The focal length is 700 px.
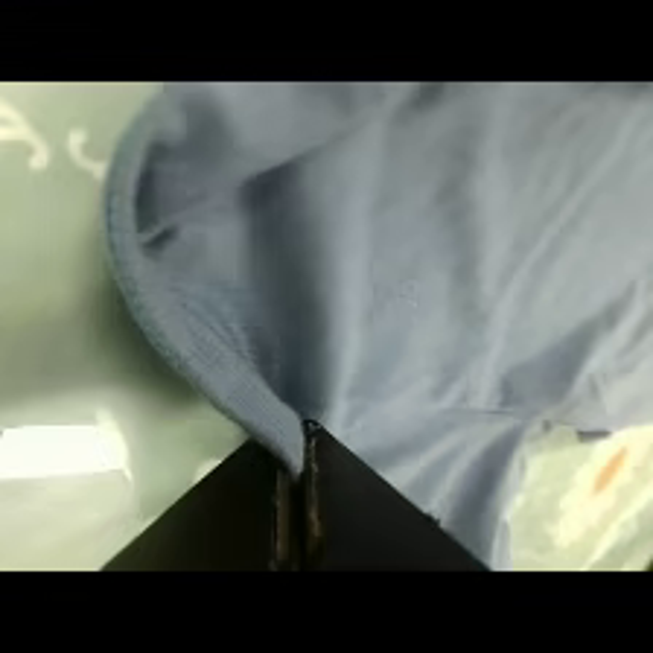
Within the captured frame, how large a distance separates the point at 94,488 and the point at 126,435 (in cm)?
1.5

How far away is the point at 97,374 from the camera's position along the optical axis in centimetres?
15.2

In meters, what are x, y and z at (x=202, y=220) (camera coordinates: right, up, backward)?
(-0.022, 0.026, -0.153)

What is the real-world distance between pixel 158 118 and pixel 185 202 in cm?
2.0

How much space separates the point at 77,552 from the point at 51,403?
0.153 ft

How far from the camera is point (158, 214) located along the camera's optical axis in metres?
0.145

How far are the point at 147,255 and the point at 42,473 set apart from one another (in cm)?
5.5

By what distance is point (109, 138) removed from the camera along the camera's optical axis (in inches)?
5.12

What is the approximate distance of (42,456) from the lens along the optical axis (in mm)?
153

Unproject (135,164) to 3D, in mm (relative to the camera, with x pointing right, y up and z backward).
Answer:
(-32, 33, -135)

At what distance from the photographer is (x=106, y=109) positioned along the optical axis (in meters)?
0.128

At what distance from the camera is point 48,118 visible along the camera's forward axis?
0.122 m

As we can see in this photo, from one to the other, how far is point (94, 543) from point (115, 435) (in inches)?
1.28

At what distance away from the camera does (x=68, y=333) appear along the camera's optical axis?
14.3cm

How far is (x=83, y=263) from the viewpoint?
0.138 metres

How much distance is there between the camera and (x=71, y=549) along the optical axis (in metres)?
0.172

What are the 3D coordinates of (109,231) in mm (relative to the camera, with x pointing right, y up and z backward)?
(-38, 21, -138)

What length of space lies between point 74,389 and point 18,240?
0.120 ft
